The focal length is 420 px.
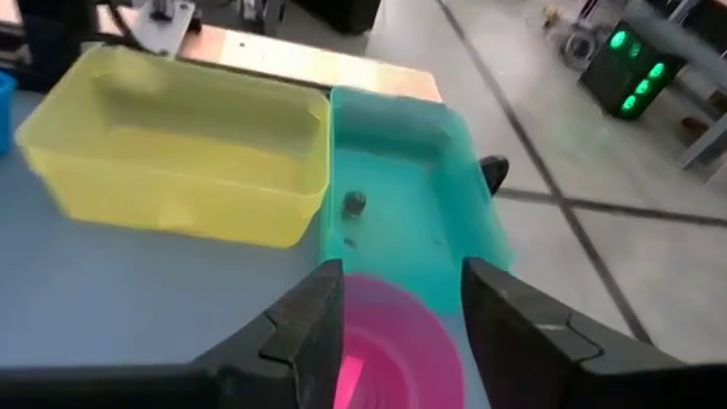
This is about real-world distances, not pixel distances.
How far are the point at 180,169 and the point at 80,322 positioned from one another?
139 millimetres

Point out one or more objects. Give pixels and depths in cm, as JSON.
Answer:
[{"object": "pink bowl", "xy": [395, 358], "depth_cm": 27.6}]

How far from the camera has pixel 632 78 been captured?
2701 mm

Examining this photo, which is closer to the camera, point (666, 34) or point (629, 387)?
point (629, 387)

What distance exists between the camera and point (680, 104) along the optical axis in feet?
10.09

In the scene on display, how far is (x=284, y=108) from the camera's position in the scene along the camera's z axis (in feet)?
1.21

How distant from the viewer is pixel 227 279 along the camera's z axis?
28.8 cm

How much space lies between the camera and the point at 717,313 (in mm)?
1686

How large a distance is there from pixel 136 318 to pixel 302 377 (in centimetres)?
22.9

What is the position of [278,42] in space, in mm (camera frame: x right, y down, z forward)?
(-109, -207, 541)

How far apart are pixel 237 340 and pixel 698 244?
255.2 cm

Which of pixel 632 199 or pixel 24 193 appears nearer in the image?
pixel 24 193

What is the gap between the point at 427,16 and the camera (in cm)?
324.0

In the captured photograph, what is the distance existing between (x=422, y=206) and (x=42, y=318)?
293mm

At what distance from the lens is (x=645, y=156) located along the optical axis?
8.344 ft

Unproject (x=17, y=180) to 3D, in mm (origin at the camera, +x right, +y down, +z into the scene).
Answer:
(-245, -17, 295)

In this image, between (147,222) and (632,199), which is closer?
(147,222)

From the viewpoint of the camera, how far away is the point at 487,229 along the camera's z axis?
31.5 cm
